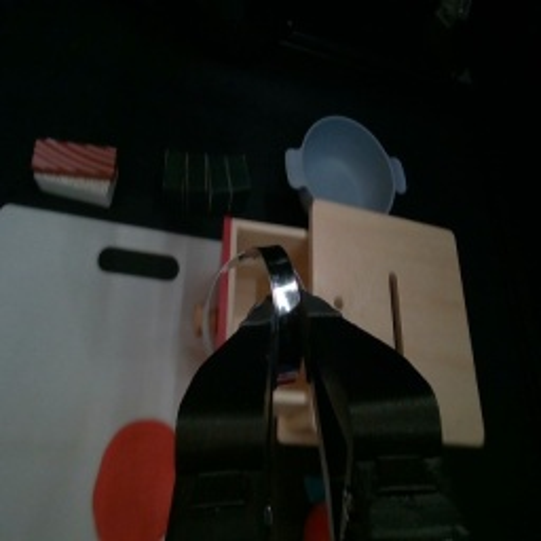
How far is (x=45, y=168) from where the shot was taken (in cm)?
35.6

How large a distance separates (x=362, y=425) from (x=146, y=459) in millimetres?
296

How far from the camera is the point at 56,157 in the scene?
363 millimetres

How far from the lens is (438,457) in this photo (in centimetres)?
7.1

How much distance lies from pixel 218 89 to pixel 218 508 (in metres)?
0.469

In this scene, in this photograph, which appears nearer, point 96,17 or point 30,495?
point 30,495

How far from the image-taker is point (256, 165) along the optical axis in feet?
1.454

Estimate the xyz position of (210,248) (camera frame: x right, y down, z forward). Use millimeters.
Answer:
(-69, -20, 394)

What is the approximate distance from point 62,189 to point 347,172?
1.125 ft

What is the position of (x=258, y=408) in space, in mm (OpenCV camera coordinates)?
(-2, 23, 73)

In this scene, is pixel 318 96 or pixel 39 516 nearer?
pixel 39 516

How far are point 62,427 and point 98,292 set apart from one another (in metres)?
0.103

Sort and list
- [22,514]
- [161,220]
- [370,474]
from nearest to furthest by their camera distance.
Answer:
[370,474]
[22,514]
[161,220]

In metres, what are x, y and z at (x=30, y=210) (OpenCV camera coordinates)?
(-0.262, -0.050, 0.361)

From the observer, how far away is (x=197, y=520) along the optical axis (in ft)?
0.212

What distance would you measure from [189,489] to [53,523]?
0.973ft

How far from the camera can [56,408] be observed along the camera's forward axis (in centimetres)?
30.6

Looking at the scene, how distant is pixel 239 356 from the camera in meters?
0.092

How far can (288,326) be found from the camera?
126 millimetres

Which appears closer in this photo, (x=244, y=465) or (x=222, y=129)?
(x=244, y=465)

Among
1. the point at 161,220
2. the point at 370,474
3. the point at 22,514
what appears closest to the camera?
the point at 370,474

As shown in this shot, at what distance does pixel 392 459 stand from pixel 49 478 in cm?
32.7

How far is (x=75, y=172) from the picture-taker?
0.363 metres
